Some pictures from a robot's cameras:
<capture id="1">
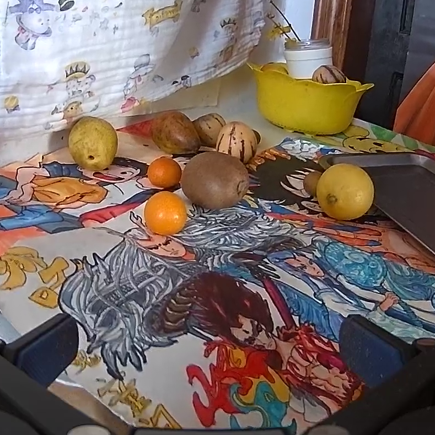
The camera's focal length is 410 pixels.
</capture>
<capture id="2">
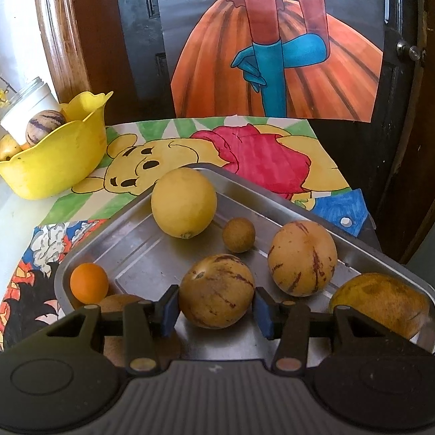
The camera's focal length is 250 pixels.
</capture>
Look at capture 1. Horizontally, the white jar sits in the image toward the right.
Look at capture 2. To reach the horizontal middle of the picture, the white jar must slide right.
